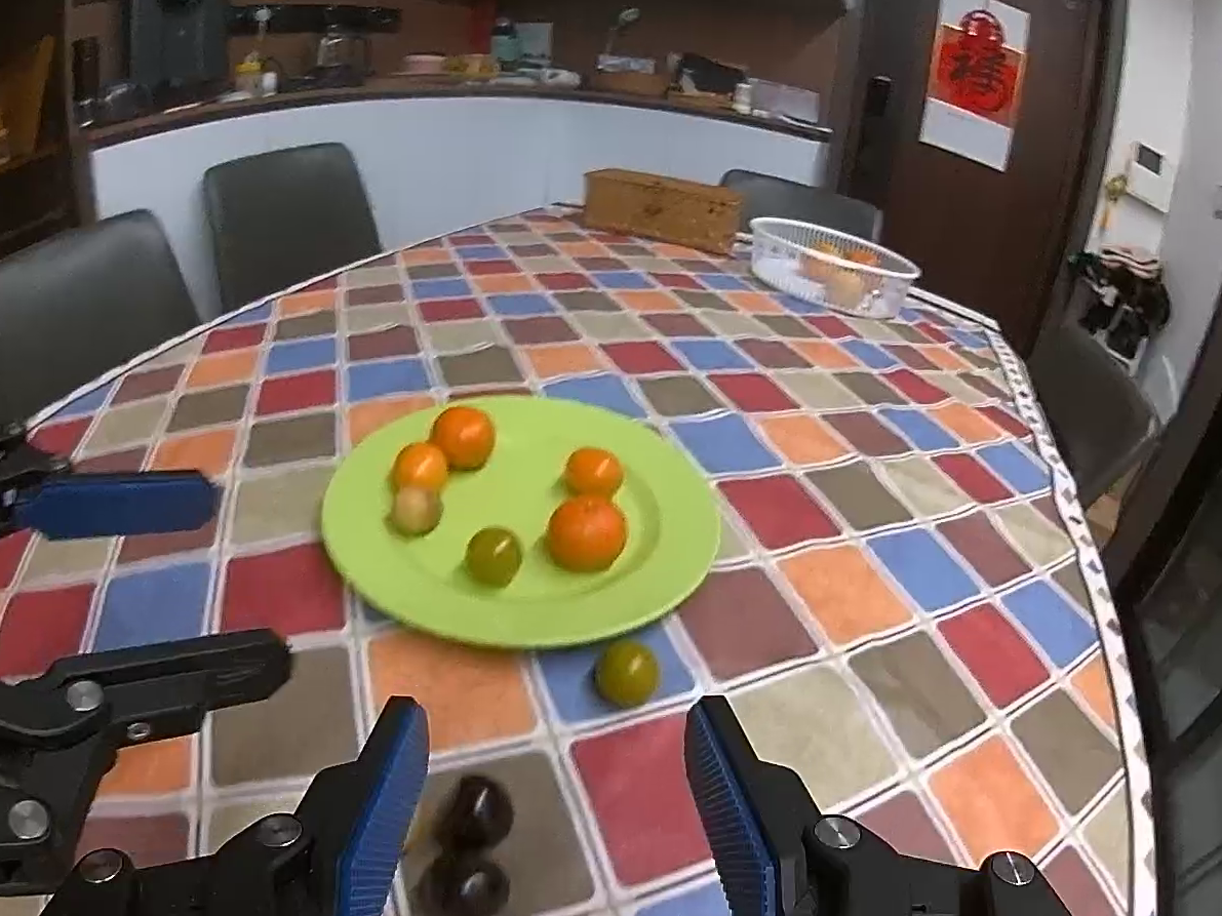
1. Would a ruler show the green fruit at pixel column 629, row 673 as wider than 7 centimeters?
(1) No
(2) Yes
(1) No
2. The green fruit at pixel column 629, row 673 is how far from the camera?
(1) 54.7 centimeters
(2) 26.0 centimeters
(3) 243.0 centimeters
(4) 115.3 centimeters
(2) 26.0 centimeters
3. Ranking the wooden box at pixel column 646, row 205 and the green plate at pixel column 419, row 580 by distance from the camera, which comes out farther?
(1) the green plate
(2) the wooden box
(2) the wooden box
